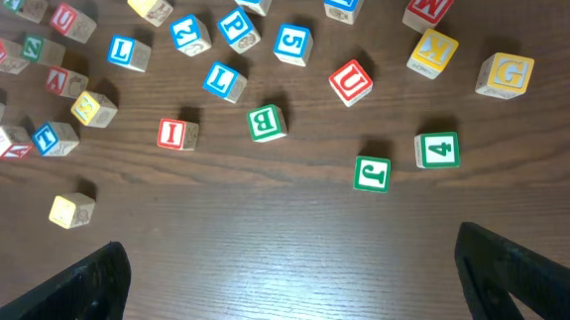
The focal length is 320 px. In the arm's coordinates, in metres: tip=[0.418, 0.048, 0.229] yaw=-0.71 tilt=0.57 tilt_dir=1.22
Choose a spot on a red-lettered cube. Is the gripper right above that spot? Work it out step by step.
Red-lettered cube: at (351, 82)
Going straight down, the gripper lands at: (332, 199)
Offset right in the picture ≈ 0.020 m
Offset up in the picture ≈ 0.110 m
Picture right, in the arm's axes = (cos(yaw), sin(yaw)) = (cos(-0.71), sin(-0.71)) = (0.758, -0.652)
Picture up, in the arm's axes = (-sin(yaw), cos(yaw)) = (0.652, 0.758)
Move = offset right × picture right + offset up × picture up = 0.020 × (0.758, -0.652) + 0.110 × (0.652, 0.758) = (0.087, 0.070) m
Target = tip + move = (0.418, 0.048) + (0.087, 0.070) = (0.505, 0.118) m
Length of the move = √(0.087² + 0.070²) = 0.112 m
Lined up (within 0.02 m)? 0.112 ≥ 0.02, so no
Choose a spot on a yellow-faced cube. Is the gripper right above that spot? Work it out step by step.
Yellow-faced cube: at (435, 50)
Going straight down, the gripper lands at: (332, 199)
Offset right in the picture ≈ 0.093 m
Offset up in the picture ≈ 0.135 m
Picture right, in the arm's axes = (cos(yaw), sin(yaw)) = (cos(-0.71), sin(-0.71)) = (0.758, -0.652)
Picture up, in the arm's axes = (-sin(yaw), cos(yaw)) = (0.652, 0.758)
Move = offset right × picture right + offset up × picture up = 0.093 × (0.758, -0.652) + 0.135 × (0.652, 0.758) = (0.159, 0.042) m
Target = tip + move = (0.418, 0.048) + (0.159, 0.042) = (0.577, 0.090) m
Length of the move = √(0.159² + 0.042²) = 0.164 m
Lined up (within 0.02 m)? 0.164 ≥ 0.02, so no
